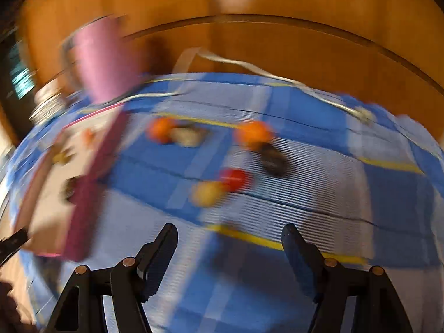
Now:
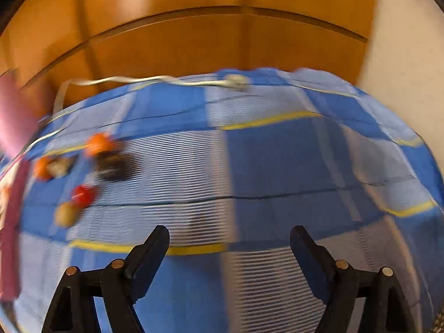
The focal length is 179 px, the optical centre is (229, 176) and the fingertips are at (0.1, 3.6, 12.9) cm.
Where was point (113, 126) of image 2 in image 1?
[254, 115]
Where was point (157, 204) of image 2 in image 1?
[311, 211]
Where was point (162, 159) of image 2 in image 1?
[314, 169]
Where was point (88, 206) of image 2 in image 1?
[236, 192]
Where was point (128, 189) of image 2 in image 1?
[284, 188]
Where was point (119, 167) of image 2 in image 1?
[278, 163]
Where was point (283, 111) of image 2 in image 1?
[401, 160]
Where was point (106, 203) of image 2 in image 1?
[261, 196]
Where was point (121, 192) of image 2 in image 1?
[276, 188]
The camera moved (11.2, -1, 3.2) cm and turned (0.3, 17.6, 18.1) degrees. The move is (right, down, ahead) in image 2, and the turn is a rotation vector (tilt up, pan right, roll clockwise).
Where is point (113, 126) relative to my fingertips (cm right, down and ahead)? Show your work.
Same point in image 1: (254, 115)
Lens distortion: too large to triangulate
Depth by eye: about 24.2 cm
Right of the camera: about -19.1 cm
Down from the camera: about -8.3 cm
Offset = (right, down, depth) - fingertips = (-19.1, -8.3, 24.2) - (0.1, 3.6, 12.9) = (-19.2, -11.9, 11.3) cm
Between the fingers? no
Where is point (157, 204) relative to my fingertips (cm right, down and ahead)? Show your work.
Same point in image 1: (311, 211)
Lens distortion: too large to triangulate
Depth by eye: about 16.0 cm
Right of the camera: about -6.8 cm
Down from the camera: about 2.7 cm
Offset = (right, down, depth) - fingertips = (-6.8, 2.7, 16.0) - (0.1, 3.6, 12.9) = (-6.9, -0.9, 3.1) cm
Between the fingers? no
